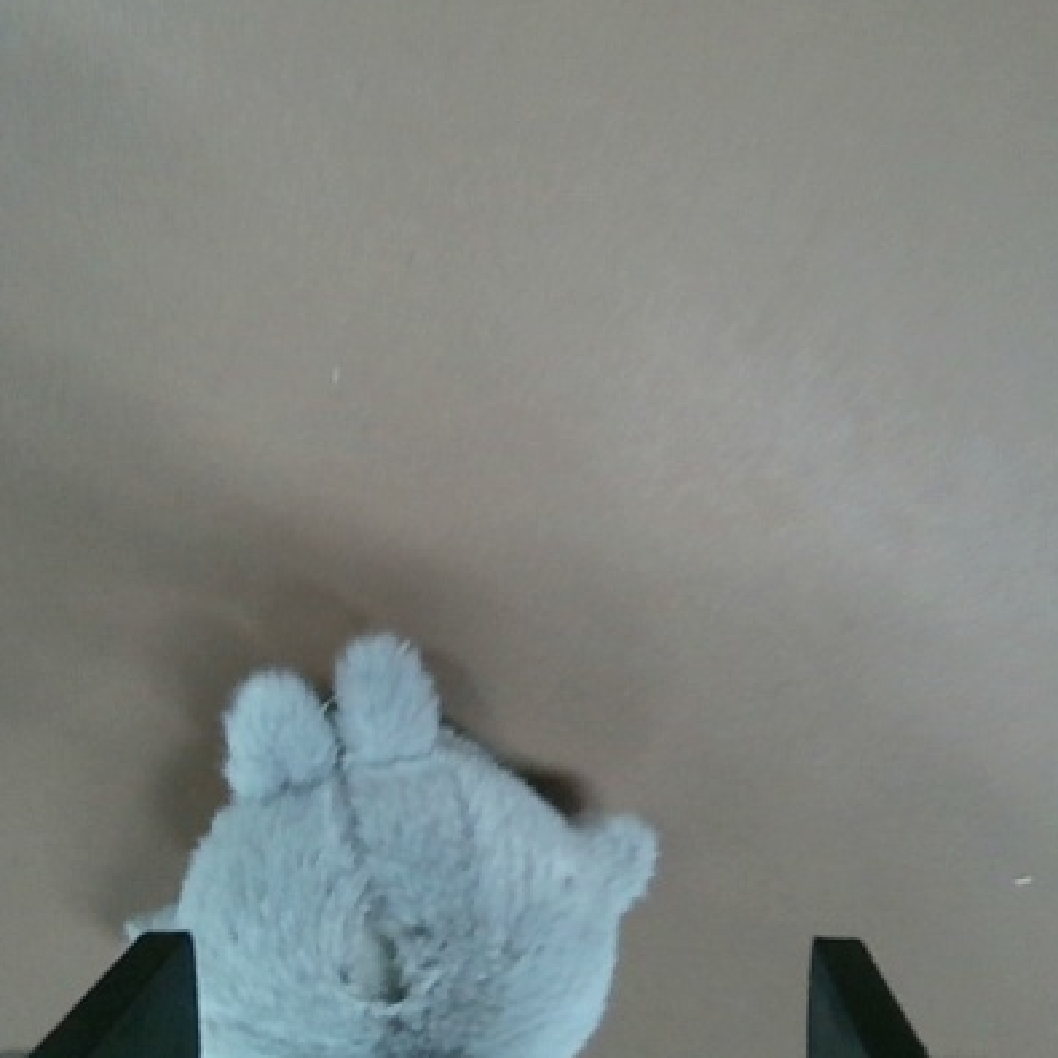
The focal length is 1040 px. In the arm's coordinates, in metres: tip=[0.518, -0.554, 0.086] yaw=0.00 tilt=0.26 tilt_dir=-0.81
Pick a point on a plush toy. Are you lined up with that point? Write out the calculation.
Plush toy: at (403, 920)
Where the gripper would land: (484, 902)
Error right in the image ≈ -0.015 m
Error up in the image ≈ -0.001 m
Image right, in the arm's axes = (cos(yaw), sin(yaw)) = (cos(0.00), sin(0.00)) = (1.000, 0.000)
Image up, in the arm's axes = (-sin(yaw), cos(yaw)) = (0.000, 1.000)
Move = error right * image right + error up * image up = -0.015 * (1.000, 0.000) + (-0.001) * (0.000, 1.000) = (-0.015, -0.001) m
Target = tip + move = (0.518, -0.554) + (-0.015, -0.001) = (0.503, -0.555) m
Length of the move = sqrt((-0.015)^2 + (-0.001)^2) = 0.015 m
Lined up (within 0.02 m)? 0.015 < 0.02, so yes
